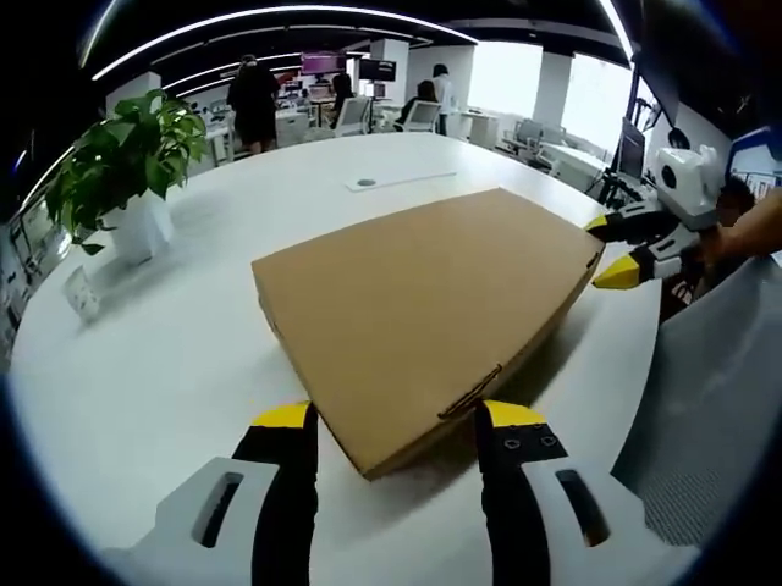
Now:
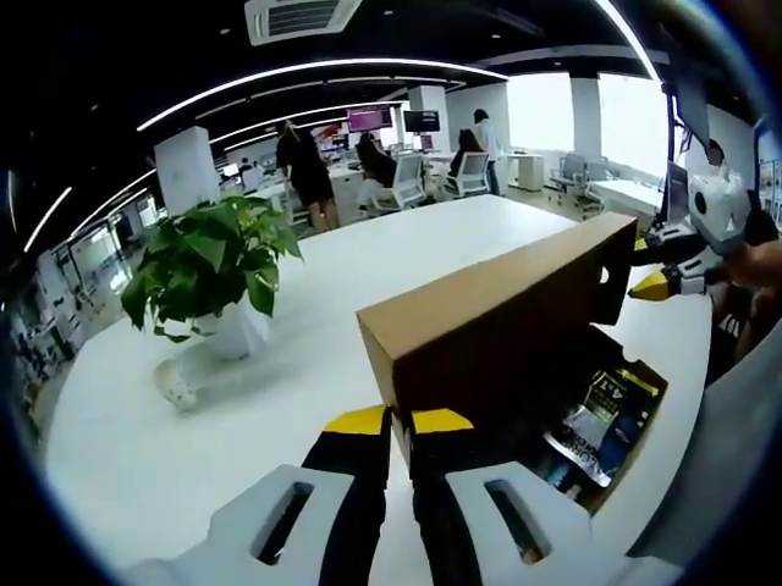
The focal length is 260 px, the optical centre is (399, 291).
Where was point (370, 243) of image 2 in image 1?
[292, 160]
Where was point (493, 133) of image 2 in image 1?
[450, 89]
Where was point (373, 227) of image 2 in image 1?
[300, 150]
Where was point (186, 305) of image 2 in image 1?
[94, 197]
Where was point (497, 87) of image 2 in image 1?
[465, 49]
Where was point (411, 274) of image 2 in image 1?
[322, 179]
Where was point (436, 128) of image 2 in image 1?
[392, 78]
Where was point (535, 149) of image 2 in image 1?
[491, 110]
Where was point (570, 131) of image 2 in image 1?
[532, 99]
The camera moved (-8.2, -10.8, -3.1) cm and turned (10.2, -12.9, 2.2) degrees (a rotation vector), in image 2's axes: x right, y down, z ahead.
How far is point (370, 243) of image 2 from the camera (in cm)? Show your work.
Same point in image 1: (292, 160)
Lens distortion: too large to triangulate
Depth by eye: about 82.8 cm
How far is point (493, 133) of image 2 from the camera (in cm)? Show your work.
Same point in image 1: (450, 89)
Lens distortion: too large to triangulate
Depth by eye: about 311.6 cm
